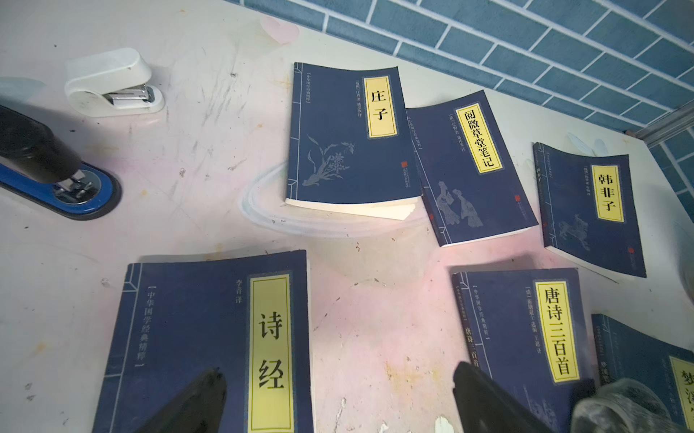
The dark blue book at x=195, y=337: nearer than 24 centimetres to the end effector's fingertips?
Yes.
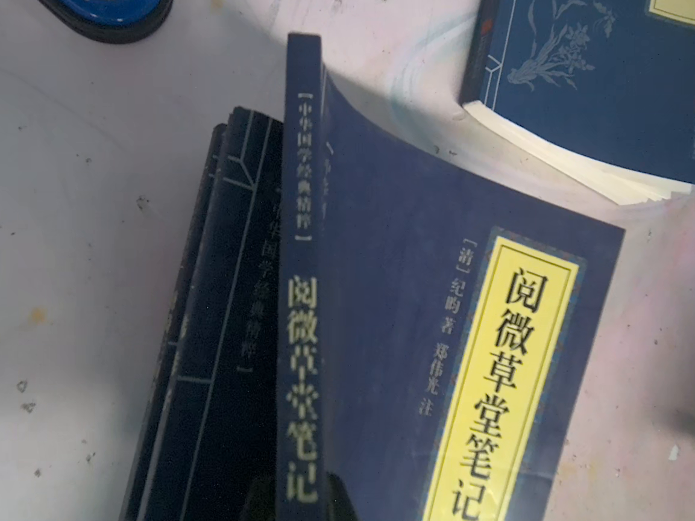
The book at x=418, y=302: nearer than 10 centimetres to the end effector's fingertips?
Yes.
